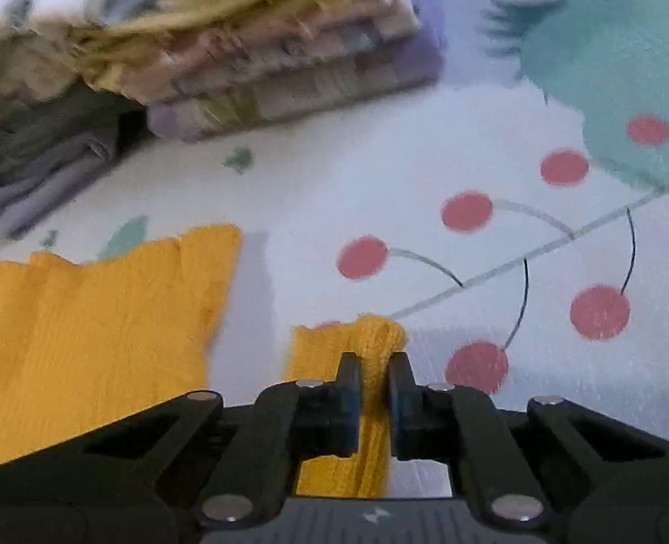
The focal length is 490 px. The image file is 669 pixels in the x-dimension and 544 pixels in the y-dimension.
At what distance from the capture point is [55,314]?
0.275 m

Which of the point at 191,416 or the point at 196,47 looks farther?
the point at 196,47

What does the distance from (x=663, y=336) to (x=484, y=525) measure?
0.463ft

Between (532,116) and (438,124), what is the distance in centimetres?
5.3

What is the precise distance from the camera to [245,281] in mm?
249

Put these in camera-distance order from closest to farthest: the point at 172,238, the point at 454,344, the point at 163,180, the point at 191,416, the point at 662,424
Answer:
1. the point at 191,416
2. the point at 662,424
3. the point at 454,344
4. the point at 172,238
5. the point at 163,180

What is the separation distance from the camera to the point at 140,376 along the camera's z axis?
0.692ft

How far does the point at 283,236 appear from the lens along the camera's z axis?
0.256m

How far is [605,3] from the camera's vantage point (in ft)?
0.880

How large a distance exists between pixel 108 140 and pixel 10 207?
0.130m

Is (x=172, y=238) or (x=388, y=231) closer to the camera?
(x=388, y=231)

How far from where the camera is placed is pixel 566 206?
0.648ft

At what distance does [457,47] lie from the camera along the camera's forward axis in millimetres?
296

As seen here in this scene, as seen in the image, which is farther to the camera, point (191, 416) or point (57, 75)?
point (57, 75)

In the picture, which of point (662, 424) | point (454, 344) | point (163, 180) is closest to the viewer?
point (662, 424)

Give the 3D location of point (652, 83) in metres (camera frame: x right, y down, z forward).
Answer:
(0.176, -0.103, 0.214)

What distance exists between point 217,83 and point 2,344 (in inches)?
8.92

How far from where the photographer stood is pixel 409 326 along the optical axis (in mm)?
197

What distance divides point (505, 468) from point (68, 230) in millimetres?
390

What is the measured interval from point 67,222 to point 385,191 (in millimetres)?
281

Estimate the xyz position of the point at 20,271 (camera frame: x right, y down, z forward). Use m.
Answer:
(-0.222, 0.003, 0.293)

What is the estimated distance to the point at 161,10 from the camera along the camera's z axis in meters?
0.230

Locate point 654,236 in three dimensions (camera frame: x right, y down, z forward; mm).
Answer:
(133, -13, 171)
